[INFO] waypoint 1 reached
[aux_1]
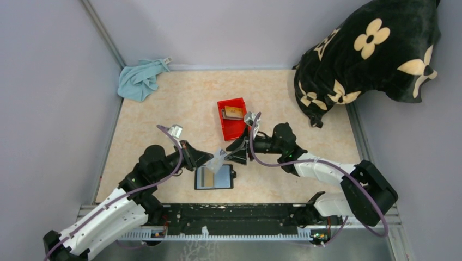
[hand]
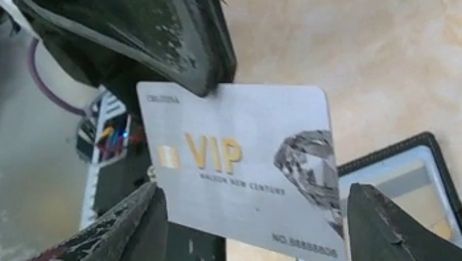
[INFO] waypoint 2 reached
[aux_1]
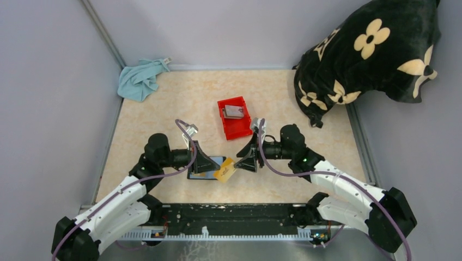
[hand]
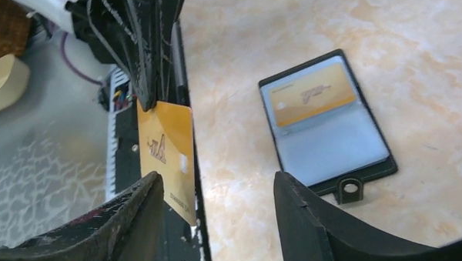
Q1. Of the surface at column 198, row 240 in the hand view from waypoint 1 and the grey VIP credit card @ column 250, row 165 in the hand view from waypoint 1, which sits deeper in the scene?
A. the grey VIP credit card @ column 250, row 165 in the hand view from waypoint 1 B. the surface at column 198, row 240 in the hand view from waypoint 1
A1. B

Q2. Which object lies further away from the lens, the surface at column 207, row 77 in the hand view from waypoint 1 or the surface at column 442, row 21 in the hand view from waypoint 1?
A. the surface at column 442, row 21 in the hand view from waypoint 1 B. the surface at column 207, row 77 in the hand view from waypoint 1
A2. A

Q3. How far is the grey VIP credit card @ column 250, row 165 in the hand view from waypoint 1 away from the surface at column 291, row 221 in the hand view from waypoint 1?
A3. 2.1 cm

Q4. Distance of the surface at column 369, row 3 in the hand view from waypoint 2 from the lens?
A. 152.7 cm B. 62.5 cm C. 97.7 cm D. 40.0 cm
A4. D

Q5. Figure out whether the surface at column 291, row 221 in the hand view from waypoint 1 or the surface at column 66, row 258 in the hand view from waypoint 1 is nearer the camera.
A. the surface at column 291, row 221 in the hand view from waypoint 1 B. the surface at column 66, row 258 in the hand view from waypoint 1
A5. B

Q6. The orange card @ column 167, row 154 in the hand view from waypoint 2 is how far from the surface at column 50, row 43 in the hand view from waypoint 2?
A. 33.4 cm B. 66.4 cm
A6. B

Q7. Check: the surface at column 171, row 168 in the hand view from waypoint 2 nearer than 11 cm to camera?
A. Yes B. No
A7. B

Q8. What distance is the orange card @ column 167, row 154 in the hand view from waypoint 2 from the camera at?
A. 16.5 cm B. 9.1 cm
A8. A

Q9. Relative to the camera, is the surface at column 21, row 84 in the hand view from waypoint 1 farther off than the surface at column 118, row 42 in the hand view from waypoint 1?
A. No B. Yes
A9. B

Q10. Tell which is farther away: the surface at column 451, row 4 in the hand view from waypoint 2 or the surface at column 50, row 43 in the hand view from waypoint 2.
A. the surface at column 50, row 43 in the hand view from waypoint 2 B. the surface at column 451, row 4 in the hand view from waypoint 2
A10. A

